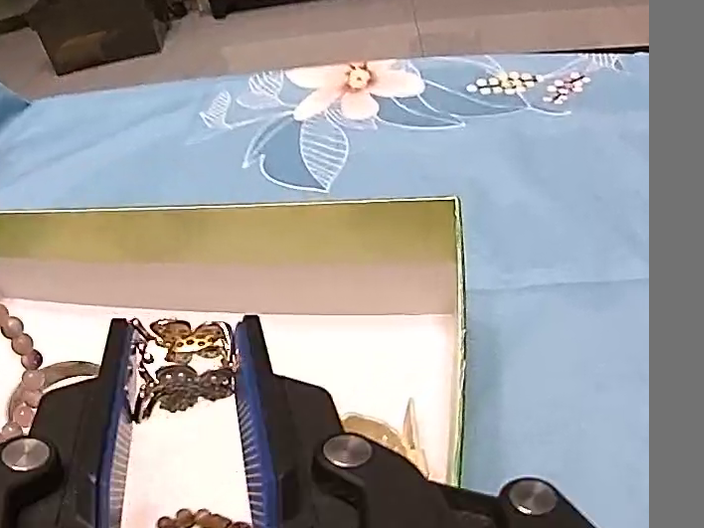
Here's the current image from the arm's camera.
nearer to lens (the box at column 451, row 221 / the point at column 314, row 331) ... box at column 451, row 221
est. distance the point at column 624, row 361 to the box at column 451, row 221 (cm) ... 11.1
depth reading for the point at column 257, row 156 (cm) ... 42.8
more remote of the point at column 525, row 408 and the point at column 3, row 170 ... point at column 3, row 170
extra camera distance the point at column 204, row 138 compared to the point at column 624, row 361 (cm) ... 19.5
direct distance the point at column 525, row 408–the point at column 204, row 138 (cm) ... 31.4
